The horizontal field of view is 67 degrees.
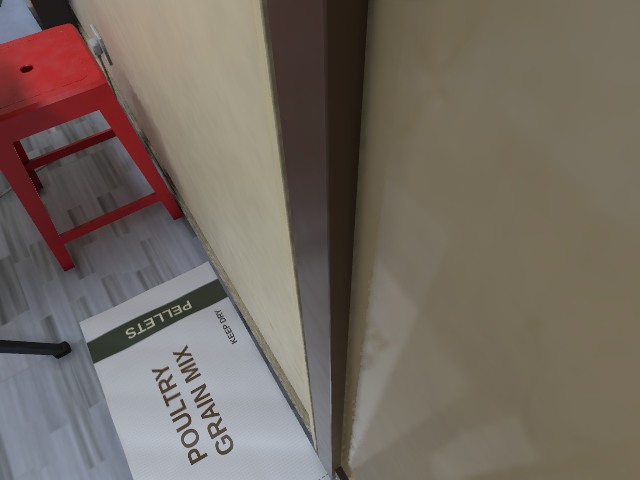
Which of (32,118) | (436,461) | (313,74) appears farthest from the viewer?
(32,118)

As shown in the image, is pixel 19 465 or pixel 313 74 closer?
pixel 313 74

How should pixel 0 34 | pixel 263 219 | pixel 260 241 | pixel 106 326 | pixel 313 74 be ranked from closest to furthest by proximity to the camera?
1. pixel 313 74
2. pixel 263 219
3. pixel 260 241
4. pixel 106 326
5. pixel 0 34

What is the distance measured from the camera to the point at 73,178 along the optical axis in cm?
146.4

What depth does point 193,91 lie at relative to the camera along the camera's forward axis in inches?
21.46

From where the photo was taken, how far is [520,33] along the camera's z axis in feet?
0.425

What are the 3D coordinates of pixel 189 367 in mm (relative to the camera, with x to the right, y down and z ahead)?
(-298, 291, 1111)

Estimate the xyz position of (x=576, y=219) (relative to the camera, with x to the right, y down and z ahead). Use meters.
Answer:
(0.075, -0.006, 0.141)

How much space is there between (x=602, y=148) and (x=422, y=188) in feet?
0.294

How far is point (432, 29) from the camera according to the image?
6.25 inches

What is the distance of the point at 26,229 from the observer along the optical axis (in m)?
1.357

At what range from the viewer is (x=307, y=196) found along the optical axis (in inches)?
11.30

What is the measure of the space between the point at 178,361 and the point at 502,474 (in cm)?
96.3

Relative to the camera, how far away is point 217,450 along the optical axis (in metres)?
1.009

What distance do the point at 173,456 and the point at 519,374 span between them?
96.9 cm

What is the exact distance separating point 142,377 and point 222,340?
7.59 inches

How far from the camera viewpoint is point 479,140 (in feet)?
0.534

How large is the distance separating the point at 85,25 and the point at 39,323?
1041mm

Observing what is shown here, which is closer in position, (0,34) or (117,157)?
(117,157)

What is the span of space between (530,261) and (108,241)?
1.328 meters

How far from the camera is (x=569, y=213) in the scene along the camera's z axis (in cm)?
14.3

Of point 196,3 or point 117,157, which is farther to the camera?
point 117,157

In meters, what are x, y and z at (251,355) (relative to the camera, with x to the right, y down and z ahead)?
(-0.159, 0.267, 1.126)
